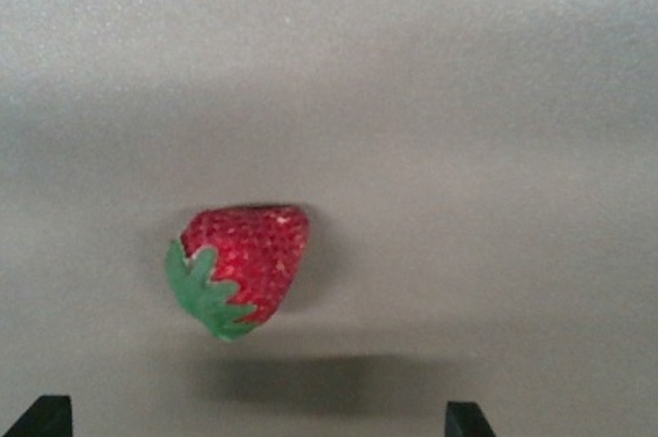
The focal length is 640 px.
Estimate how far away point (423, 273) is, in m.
0.166
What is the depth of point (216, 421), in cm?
18.3
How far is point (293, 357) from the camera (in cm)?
17.6
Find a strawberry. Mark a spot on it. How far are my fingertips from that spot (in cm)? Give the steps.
Where the fingertips would meet: pixel (259, 436), depth ≈ 16.4 cm
Strawberry: pixel (234, 260), depth ≈ 14.8 cm
Ahead = object depth - fingertip depth = 14.8 - 16.4 = -1.6 cm
Right of the fingertips ≈ -0.5 cm
Down from the fingertips ≈ -4.8 cm
Distance = √(ahead² + right² + down²) = √((-1.6)² + (-0.5)² + (-4.8)²) = 5.1 cm
